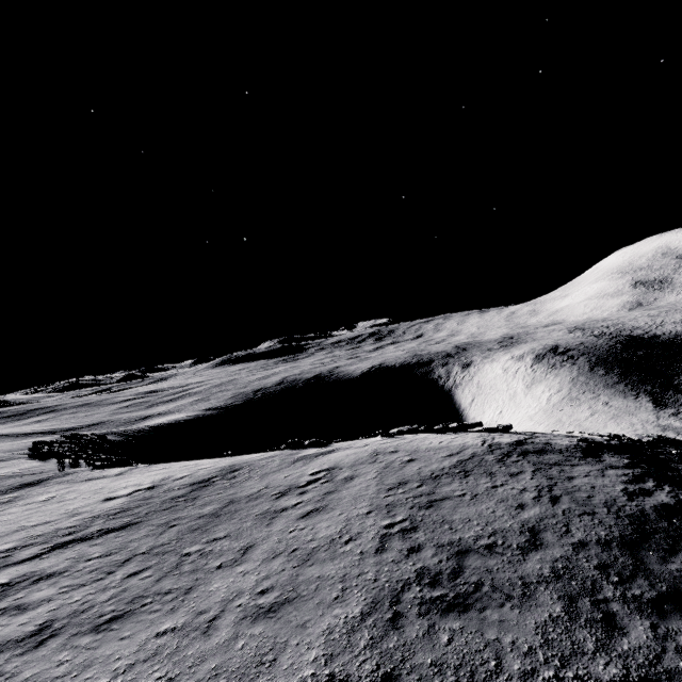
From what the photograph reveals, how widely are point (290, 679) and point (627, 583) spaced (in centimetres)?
732

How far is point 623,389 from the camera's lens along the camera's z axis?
181 feet

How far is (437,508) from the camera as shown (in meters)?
11.1

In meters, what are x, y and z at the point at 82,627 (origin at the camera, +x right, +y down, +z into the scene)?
(-6.26, 6.93, 8.26)

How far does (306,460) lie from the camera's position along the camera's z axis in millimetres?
17672

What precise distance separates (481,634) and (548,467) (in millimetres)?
8857

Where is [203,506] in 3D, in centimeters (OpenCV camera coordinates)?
(-570, 685, 1409)

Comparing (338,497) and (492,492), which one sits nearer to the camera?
(492,492)

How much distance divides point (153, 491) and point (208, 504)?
463cm

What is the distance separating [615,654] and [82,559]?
14.6 meters

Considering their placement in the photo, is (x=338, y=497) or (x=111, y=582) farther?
(x=338, y=497)

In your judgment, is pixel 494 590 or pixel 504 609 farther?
pixel 494 590

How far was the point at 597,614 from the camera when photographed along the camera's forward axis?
676 cm

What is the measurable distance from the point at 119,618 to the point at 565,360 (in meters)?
79.7

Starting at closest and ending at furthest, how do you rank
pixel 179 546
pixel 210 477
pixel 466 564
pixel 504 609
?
1. pixel 504 609
2. pixel 466 564
3. pixel 179 546
4. pixel 210 477

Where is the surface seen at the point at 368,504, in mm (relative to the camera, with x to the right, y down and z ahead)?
(949, 5715, 11914)

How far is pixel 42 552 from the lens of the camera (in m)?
12.5

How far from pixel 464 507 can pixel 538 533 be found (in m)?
2.20

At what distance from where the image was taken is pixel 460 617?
699 centimetres

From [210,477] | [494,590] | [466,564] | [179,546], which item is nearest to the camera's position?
[494,590]

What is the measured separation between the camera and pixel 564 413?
5559 centimetres

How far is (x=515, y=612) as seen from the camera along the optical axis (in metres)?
6.99

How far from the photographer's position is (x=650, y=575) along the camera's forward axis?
24.9 feet
